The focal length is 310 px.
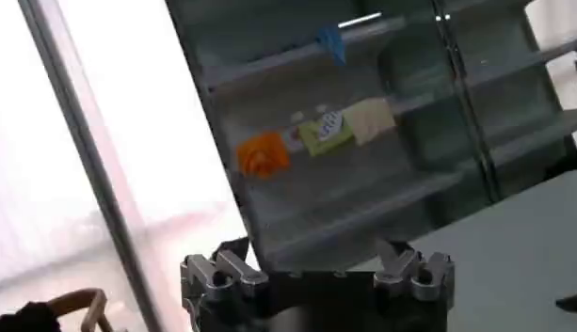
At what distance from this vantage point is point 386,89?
164.0cm

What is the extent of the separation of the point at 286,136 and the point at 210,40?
2.312 ft

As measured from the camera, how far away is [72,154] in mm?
1647

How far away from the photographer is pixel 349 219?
3.988ft

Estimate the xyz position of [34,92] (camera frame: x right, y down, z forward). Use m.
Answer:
(-1.316, -0.381, 1.620)

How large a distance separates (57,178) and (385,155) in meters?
1.731

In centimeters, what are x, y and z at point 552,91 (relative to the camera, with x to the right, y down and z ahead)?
(157.2, -44.4, 181.0)

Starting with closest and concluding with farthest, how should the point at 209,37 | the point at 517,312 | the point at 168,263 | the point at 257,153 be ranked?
the point at 517,312
the point at 257,153
the point at 209,37
the point at 168,263

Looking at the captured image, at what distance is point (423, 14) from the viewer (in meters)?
1.218

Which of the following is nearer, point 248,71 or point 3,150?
point 248,71

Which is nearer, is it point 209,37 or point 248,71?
point 248,71

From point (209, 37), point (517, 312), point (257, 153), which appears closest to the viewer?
point (517, 312)

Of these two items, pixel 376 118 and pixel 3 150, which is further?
pixel 3 150

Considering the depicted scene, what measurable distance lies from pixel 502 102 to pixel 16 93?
8.662 feet

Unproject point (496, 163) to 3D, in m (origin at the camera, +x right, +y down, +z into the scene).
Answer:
(0.887, -0.012, 1.298)

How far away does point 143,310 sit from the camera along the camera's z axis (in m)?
1.676

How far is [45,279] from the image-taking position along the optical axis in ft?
5.383

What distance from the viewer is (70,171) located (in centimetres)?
164.8

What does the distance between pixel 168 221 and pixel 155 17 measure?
109.7cm

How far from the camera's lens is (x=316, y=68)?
1.469 metres

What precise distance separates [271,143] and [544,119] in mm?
1622

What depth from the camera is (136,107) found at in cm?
166.4

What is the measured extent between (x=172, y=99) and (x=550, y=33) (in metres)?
2.212
